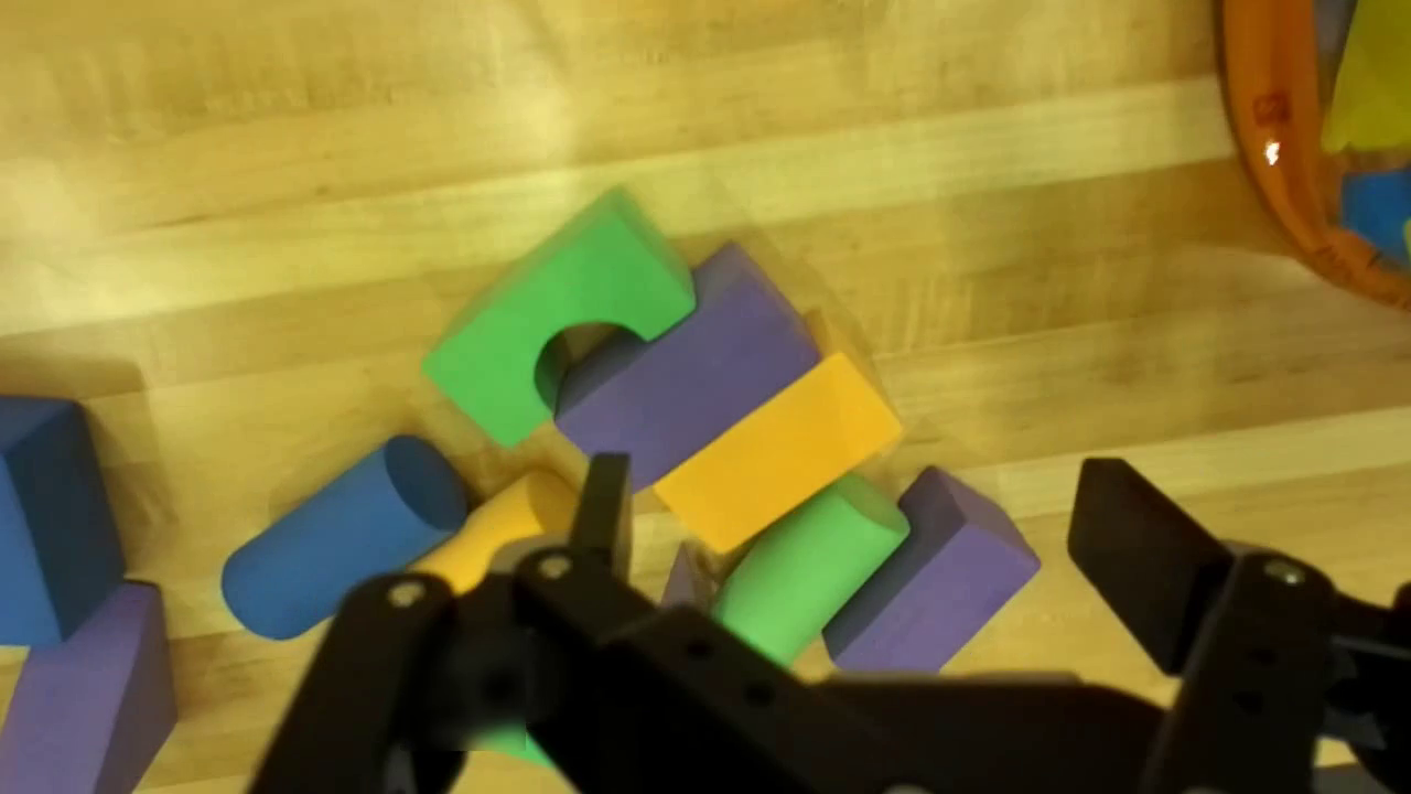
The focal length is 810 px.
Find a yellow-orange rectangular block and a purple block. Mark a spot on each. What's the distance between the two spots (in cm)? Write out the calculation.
Yellow-orange rectangular block: pixel (778, 454), depth ≈ 24.6 cm
Purple block: pixel (695, 375), depth ≈ 23.6 cm
Offset in the image plane ≈ 3.5 cm
Depth offset = 24.6 - 23.6 = 1.0 cm
Total distance = √(offset in the image plane² + depth offset²) = √(3.5² + 1.0²) = 3.6 cm
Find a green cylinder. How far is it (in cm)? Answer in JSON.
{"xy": [812, 565], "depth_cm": 26.3}
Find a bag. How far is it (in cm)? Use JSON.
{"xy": [1268, 66], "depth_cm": 22.7}
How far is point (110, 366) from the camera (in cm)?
27.0
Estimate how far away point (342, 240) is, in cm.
25.7
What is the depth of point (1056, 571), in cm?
33.9
